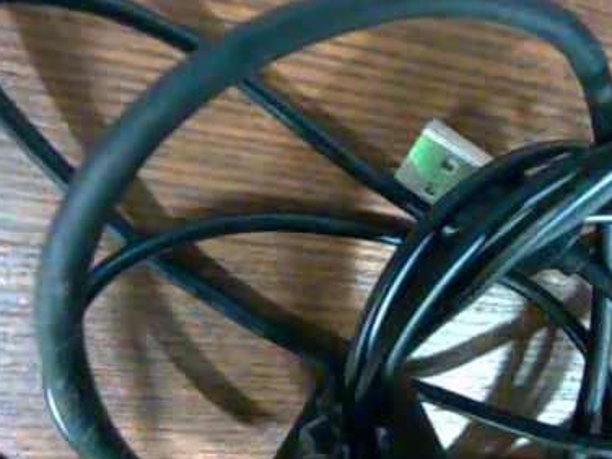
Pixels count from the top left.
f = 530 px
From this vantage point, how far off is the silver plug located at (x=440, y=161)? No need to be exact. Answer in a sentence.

It's roughly 87 mm from the lens.

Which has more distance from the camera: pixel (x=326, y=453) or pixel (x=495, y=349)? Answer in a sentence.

The more distant is pixel (x=495, y=349).

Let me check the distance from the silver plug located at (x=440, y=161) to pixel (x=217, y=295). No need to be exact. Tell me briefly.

Close to 44 mm.

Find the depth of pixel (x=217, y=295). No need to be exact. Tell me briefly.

Close to 93 mm.

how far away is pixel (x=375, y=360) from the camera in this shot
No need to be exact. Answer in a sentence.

The depth is 82 mm.

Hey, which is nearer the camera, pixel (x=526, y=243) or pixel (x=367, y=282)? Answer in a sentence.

Pixel (x=526, y=243) is closest.

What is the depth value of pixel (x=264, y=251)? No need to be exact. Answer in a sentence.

I'd estimate 93 mm.

